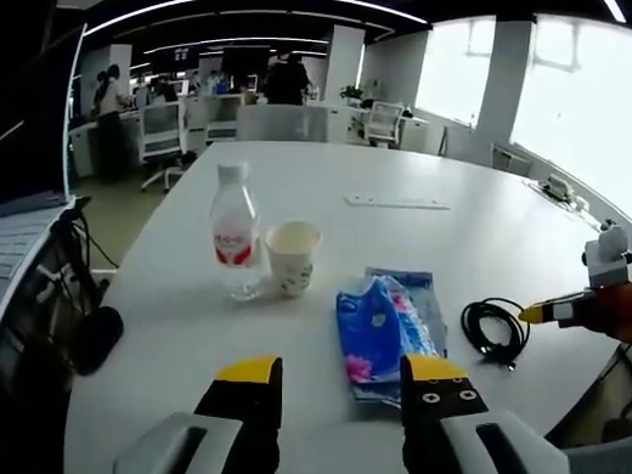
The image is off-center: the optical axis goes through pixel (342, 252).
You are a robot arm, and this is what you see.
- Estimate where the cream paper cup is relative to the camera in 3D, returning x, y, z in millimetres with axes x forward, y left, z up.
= (280, 56, -12)
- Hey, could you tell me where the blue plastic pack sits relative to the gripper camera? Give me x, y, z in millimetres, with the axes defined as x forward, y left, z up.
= (270, -42, -96)
